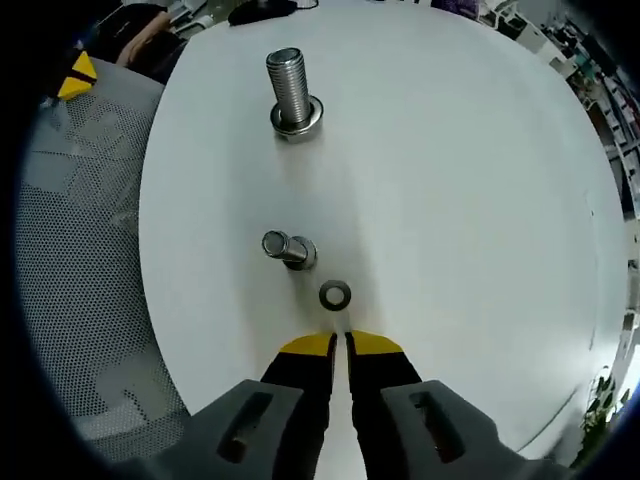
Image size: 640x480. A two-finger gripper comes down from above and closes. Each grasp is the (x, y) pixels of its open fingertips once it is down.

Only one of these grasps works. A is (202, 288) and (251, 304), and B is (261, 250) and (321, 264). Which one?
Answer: B

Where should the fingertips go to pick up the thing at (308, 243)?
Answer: [[283, 283], [304, 218]]

